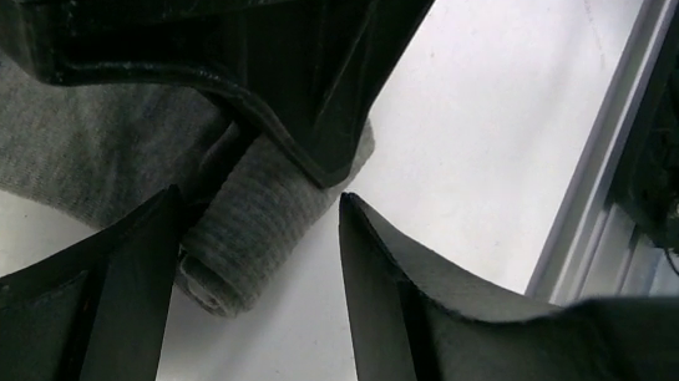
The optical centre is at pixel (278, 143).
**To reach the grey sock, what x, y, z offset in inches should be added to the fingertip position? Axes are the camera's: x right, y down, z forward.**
(-3.1, -1.0, 0.1)

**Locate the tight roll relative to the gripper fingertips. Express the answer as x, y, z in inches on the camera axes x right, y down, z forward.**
(0.0, 0.4, -0.1)

